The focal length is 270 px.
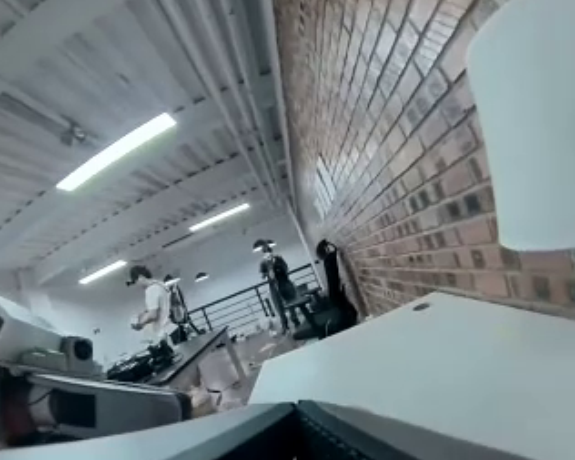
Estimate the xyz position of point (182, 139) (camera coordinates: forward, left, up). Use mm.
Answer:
(2756, 1073, 955)

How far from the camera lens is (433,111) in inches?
20.87

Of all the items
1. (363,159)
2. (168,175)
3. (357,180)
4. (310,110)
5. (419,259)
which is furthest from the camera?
(168,175)

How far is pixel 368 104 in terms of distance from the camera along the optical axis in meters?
0.816

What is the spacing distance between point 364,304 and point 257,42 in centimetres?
237.2

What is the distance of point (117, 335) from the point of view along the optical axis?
4.072 m

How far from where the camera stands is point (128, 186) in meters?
3.409

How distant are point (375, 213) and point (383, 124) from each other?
1.451ft

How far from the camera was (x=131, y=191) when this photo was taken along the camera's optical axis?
358.7 cm

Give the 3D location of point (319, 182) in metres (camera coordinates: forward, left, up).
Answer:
(2.117, -0.242, 0.365)

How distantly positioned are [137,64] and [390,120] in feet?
7.079

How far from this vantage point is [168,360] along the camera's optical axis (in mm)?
1328

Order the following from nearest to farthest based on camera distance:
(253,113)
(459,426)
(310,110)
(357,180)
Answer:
(459,426) → (357,180) → (310,110) → (253,113)

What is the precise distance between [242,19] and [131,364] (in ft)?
8.194

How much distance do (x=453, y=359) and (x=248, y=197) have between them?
13.556 ft

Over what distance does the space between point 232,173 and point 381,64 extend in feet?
11.495

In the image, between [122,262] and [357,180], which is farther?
[122,262]

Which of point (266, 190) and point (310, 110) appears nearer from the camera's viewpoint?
point (310, 110)

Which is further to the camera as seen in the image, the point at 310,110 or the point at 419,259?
the point at 310,110

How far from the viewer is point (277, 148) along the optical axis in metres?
3.719

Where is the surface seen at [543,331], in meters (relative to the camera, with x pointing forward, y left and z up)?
(0.323, -0.410, -0.149)

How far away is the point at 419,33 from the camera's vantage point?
0.462 metres

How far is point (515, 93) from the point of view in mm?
173
